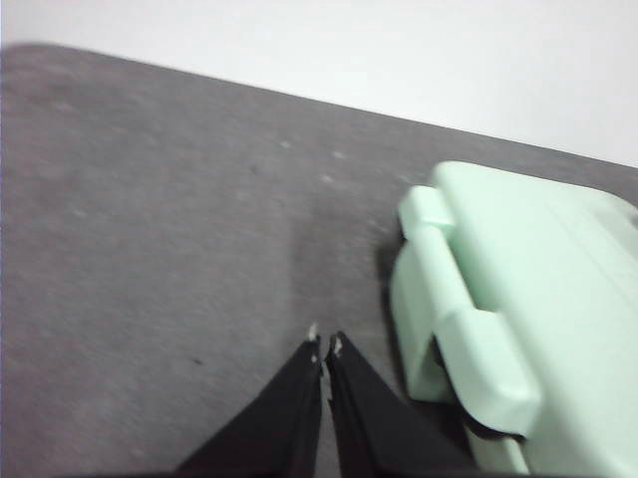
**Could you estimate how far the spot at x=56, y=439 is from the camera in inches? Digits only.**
7.8

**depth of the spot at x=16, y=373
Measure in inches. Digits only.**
8.6

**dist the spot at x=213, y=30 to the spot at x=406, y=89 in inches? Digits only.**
11.2

